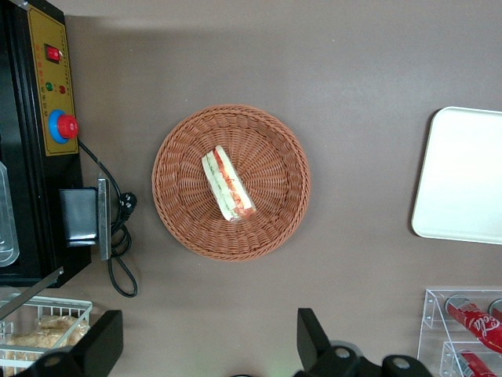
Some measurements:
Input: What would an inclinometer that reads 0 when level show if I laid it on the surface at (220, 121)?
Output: 45 degrees.
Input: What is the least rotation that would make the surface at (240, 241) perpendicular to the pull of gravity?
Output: 39 degrees.
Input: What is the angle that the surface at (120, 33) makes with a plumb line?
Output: 90 degrees.
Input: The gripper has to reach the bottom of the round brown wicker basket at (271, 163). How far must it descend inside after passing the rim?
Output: 39 mm.
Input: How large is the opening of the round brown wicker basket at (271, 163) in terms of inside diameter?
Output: 273 mm.
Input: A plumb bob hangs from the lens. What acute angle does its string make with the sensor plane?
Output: 81 degrees.
